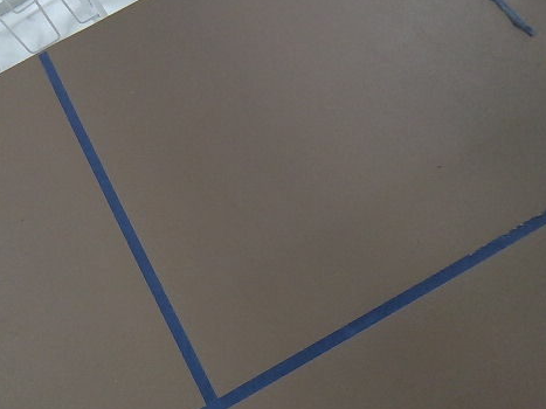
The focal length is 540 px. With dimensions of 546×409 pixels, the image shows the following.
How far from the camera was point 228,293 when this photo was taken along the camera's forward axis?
0.442m

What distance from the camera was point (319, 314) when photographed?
429 mm

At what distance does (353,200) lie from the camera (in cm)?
46.5

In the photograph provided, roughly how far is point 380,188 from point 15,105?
36.5 cm

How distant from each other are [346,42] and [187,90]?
15.8 cm

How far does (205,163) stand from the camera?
49.2cm

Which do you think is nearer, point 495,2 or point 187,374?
point 187,374

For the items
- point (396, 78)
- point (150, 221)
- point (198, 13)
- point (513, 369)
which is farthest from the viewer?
point (198, 13)

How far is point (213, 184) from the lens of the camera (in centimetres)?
48.3

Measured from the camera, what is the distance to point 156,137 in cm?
50.7

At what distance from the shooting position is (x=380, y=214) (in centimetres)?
45.9

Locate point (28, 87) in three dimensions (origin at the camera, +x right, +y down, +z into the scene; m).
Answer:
(-0.247, -0.119, 0.544)

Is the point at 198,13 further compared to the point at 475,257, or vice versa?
the point at 198,13

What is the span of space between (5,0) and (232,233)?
48.1 cm

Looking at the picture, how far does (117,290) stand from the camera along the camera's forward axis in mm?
451

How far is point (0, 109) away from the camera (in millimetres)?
536

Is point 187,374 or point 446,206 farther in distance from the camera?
point 446,206

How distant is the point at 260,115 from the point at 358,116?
0.089 metres

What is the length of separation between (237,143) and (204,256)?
0.364 ft

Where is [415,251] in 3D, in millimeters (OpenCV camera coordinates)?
(114, 38, 443)

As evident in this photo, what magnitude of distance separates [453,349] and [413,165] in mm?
156

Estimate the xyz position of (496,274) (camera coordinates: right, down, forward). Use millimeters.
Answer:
(173, 54, 431)

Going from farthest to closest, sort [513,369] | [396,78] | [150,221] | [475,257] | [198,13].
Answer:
1. [198,13]
2. [396,78]
3. [150,221]
4. [475,257]
5. [513,369]
